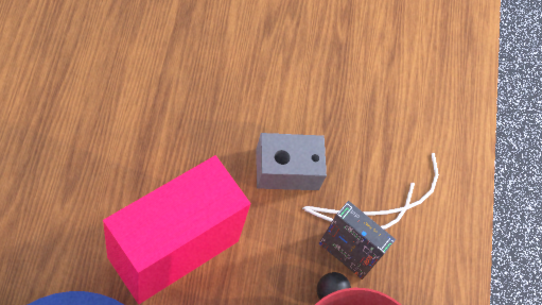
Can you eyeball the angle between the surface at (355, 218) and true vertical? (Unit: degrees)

90

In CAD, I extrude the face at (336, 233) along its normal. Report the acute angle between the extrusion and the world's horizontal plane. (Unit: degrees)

0

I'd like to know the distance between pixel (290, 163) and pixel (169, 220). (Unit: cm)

16

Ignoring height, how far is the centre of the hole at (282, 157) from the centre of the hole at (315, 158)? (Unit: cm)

3

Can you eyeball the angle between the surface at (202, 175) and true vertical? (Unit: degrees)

90

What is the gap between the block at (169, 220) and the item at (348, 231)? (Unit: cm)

8

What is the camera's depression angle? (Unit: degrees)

63

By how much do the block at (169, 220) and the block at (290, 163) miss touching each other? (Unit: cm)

5

